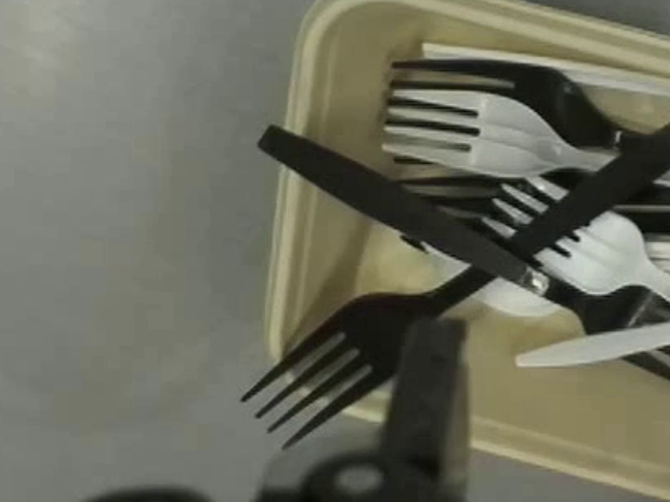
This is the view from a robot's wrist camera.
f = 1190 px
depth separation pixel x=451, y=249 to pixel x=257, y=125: 6.2 cm
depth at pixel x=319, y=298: 38.7 cm
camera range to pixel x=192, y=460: 49.6 cm
